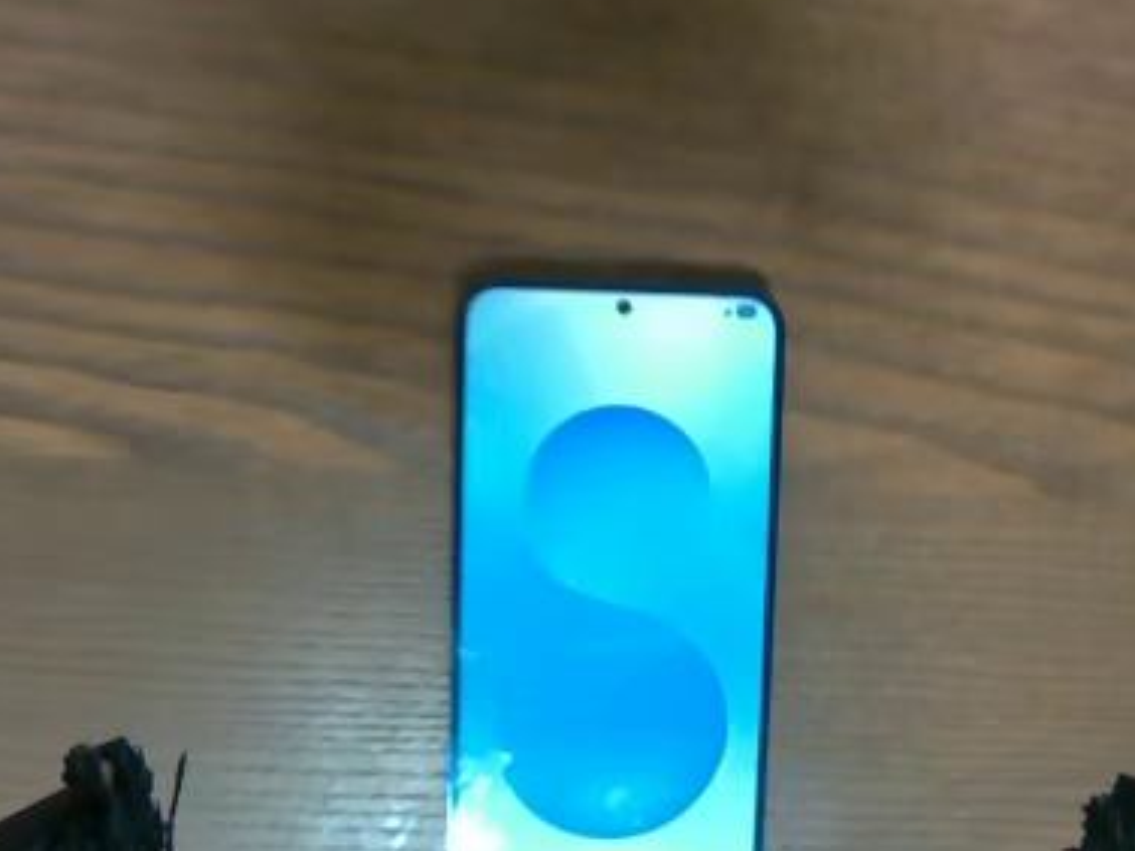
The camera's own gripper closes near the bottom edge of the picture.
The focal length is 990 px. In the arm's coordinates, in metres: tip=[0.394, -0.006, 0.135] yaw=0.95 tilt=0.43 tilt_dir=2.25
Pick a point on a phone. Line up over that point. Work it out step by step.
Phone: at (617, 357)
Spot straight below the gripper: (544, 620)
Offset right in the image: about 0.016 m
Offset up in the image: about 0.060 m
Image right, in the arm's axes = (cos(yaw), sin(yaw)) = (cos(0.95), sin(0.95)) = (0.582, 0.813)
Image up, in the arm's axes = (-sin(yaw), cos(yaw)) = (-0.813, 0.582)
Move = offset right * image right + offset up * image up = 0.016 * (0.582, 0.813) + 0.060 * (-0.813, 0.582) = (-0.039, 0.048) m
New position = tip + move = (0.394, -0.006) + (-0.039, 0.048) = (0.355, 0.042) m
Distance to move = sqrt((-0.039)^2 + 0.048^2) = 0.062 m
Lined up before the move (within 0.02 m)? 0.062 >= 0.02, so no
